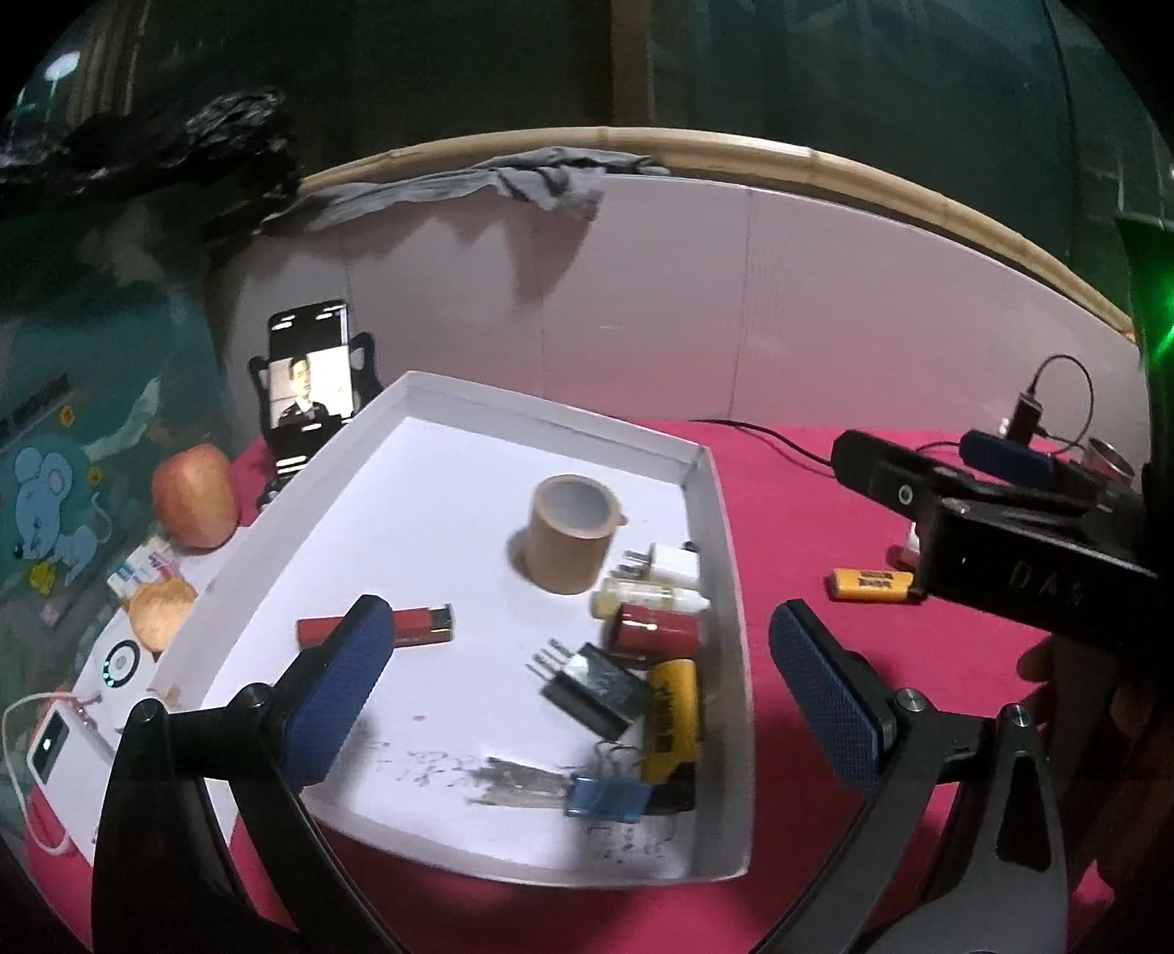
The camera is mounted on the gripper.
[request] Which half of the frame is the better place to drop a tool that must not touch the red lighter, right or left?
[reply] right
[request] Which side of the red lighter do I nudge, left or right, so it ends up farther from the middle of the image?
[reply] right
